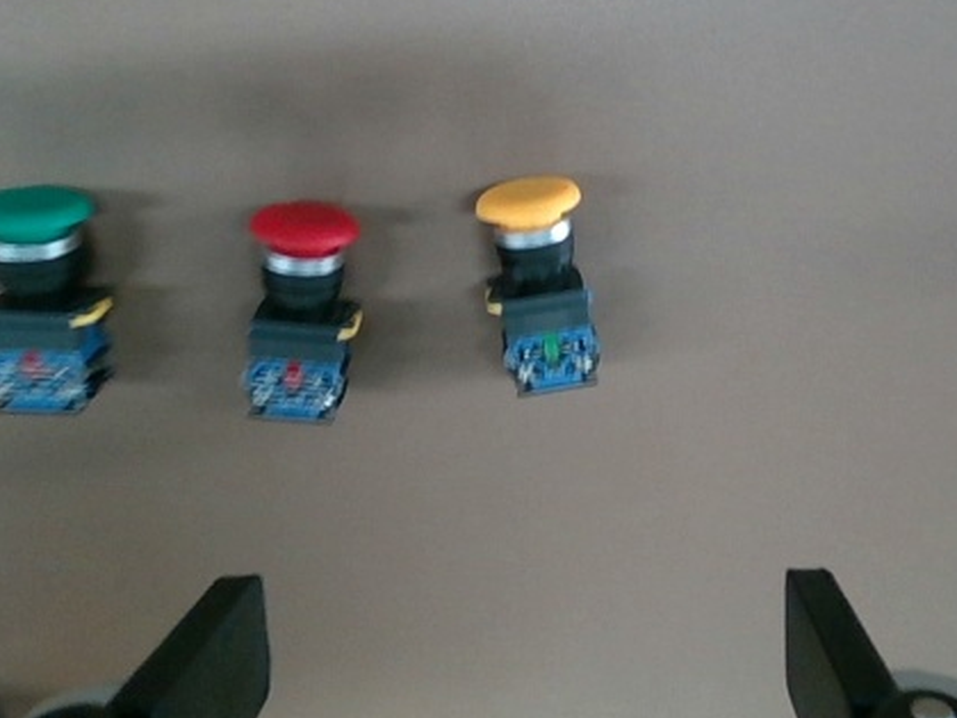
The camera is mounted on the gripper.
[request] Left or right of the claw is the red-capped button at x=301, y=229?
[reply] left
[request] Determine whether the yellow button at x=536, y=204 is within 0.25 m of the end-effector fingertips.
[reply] yes
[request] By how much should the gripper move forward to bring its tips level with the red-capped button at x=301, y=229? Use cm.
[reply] 16.2
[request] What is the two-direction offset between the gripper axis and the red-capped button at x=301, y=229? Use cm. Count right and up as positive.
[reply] (-8.9, 5.5)
